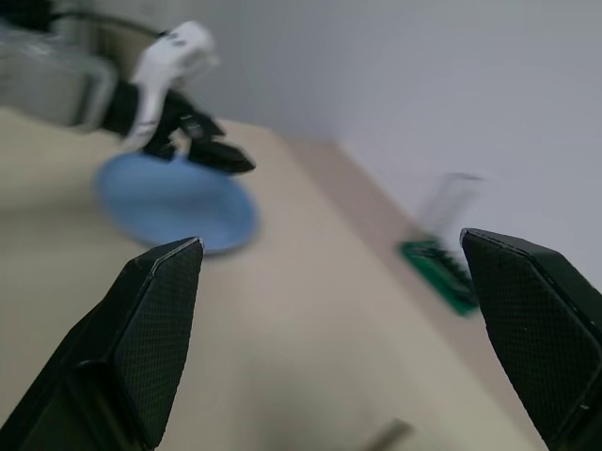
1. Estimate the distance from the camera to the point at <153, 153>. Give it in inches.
13.4
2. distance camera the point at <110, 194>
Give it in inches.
16.4
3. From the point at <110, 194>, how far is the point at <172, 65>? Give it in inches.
7.3
